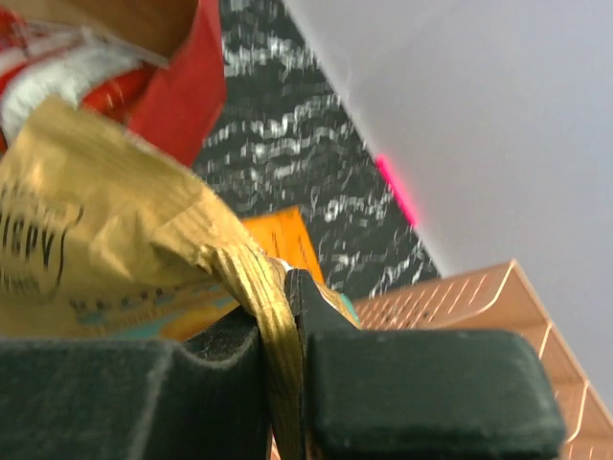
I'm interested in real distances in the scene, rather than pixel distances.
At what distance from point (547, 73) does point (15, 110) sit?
655mm

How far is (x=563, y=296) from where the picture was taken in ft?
2.17

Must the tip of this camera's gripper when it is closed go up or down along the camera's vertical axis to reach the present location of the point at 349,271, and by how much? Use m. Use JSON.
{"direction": "down", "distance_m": 0.047}

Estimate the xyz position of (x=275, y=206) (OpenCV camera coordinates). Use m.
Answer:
(-0.050, -0.042, 0.587)

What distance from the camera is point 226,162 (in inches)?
22.07

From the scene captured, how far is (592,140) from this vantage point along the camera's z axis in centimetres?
55.0

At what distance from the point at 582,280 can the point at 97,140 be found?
74.4cm

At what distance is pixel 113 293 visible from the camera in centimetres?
12.5

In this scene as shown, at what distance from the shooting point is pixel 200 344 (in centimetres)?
7.4

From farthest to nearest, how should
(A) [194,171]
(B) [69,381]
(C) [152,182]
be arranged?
(A) [194,171], (C) [152,182], (B) [69,381]

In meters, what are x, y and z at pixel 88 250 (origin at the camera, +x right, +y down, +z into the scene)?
(-0.070, 0.005, 0.120)

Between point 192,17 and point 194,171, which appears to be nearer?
point 192,17

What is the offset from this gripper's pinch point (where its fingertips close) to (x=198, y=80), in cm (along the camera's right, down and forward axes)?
(-8.7, -15.0, 17.8)

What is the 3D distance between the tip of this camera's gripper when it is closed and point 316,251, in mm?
455

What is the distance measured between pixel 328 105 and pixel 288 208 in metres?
0.26

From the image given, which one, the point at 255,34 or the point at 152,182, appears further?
the point at 255,34

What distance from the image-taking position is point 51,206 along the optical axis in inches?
4.88

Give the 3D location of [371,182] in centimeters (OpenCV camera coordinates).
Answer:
(12.5, -10.0, 73.9)

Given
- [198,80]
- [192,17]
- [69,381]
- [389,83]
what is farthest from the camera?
[389,83]

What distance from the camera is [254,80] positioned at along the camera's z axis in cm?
64.6

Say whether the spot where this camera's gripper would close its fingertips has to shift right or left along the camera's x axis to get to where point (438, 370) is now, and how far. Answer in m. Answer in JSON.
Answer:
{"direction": "right", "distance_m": 0.019}

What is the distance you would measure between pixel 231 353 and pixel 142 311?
0.249 feet

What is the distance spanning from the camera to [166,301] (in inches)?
4.96

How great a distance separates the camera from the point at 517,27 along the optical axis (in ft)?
1.82

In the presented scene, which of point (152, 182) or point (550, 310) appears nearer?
point (152, 182)

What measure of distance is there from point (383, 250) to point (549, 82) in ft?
1.20

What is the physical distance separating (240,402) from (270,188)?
0.54 m
